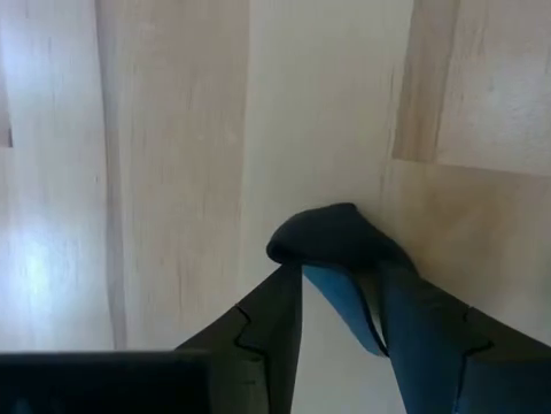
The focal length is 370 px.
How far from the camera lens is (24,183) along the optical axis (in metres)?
0.141

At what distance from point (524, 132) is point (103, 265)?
0.140 m

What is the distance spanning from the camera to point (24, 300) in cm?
15.4

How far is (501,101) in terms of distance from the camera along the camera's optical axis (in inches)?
3.52

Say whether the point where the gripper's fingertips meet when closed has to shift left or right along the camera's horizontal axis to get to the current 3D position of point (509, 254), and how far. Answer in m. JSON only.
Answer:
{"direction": "right", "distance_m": 0.044}

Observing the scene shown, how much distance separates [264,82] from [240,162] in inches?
0.97

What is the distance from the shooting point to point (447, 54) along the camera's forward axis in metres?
0.091

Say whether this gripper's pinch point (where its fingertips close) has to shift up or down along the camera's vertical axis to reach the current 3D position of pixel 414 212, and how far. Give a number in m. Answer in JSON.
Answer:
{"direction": "up", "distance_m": 0.019}

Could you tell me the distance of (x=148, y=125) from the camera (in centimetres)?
12.1

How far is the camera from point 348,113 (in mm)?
102

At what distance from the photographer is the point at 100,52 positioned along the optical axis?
0.396 ft

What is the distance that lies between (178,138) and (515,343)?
0.103 metres

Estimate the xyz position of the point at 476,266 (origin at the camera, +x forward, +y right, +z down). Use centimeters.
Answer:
(9.9, 5.7, 1.7)

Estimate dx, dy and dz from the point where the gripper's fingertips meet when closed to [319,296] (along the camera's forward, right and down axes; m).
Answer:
(0.008, -0.006, 0.008)

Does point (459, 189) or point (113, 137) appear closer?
point (459, 189)

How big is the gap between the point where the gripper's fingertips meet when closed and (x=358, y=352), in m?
0.028

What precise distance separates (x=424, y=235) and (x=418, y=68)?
45 mm

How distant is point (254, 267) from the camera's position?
120 millimetres

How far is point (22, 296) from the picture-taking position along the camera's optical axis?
0.154m

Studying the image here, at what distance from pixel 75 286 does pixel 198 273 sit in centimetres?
5.2

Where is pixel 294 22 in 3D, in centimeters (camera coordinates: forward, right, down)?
(10.1, 0.5, -5.0)

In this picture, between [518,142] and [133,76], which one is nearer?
[518,142]

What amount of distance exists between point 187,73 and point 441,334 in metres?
0.097

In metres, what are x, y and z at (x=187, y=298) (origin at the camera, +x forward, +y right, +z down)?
(0.131, -0.030, 0.031)
